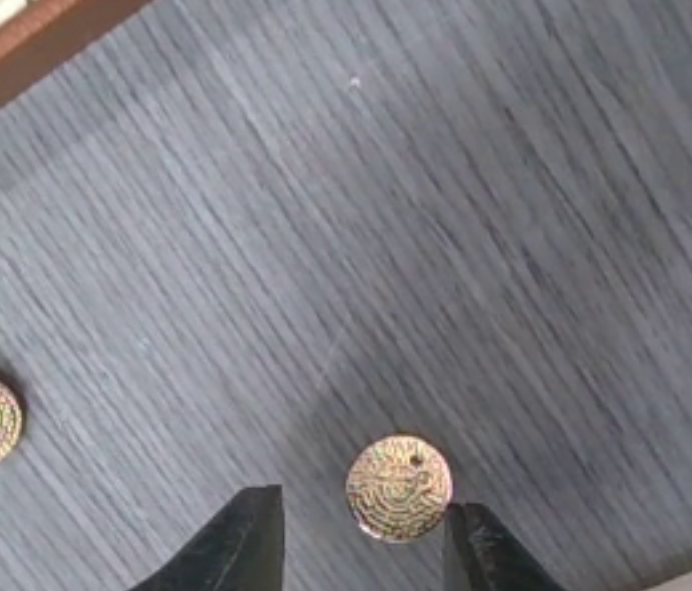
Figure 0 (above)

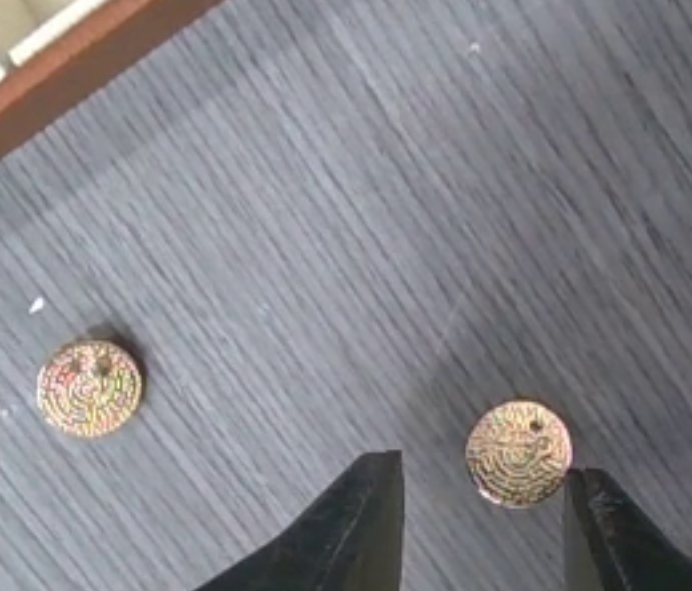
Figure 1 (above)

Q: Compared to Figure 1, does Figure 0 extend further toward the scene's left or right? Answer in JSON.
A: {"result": "right"}
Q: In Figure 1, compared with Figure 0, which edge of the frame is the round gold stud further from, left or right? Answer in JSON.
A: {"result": "left"}
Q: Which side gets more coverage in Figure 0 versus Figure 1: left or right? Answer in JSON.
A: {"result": "right"}
